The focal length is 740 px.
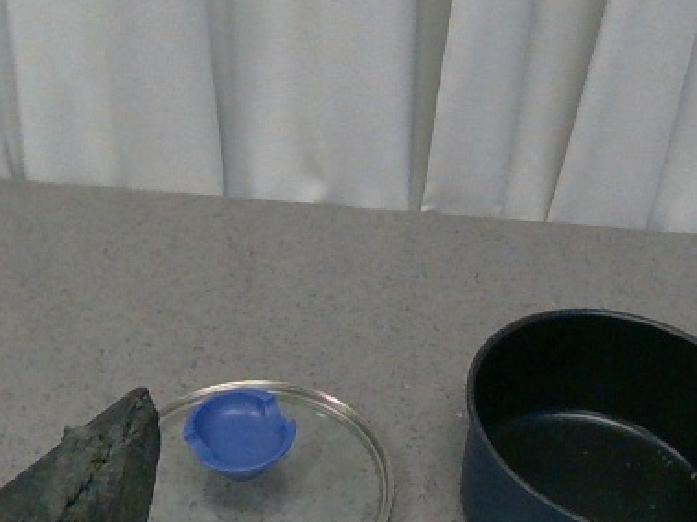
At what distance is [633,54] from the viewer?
609 mm

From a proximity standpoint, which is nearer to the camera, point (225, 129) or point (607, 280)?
point (607, 280)

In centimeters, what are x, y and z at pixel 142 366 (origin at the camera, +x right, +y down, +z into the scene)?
(-14.3, 7.4, 52.0)

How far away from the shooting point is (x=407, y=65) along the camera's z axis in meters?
0.647

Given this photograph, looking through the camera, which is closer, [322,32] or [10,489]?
[10,489]

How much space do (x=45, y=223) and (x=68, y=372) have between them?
21.6cm

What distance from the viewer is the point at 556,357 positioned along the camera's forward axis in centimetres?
45.0

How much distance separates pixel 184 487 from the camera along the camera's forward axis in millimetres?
427

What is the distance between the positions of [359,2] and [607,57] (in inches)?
8.41

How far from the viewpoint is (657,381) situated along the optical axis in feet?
1.438

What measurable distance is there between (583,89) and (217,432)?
0.431m

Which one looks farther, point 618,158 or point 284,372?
point 618,158

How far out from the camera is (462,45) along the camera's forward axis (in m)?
0.616

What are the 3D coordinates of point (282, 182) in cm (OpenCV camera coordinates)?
(-6.4, -7.7, 73.3)

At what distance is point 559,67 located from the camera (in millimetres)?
644

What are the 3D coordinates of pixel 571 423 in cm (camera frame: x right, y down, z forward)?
(14.5, 10.6, 46.7)

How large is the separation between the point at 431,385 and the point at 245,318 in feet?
0.507

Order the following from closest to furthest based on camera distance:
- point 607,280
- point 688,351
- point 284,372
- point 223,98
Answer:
point 688,351 → point 284,372 → point 607,280 → point 223,98

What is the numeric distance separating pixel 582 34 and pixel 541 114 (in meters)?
0.078

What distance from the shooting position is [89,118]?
27.87 inches

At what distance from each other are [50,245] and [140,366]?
19.3cm

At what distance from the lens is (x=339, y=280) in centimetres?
62.0

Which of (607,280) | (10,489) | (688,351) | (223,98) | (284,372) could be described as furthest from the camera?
(223,98)
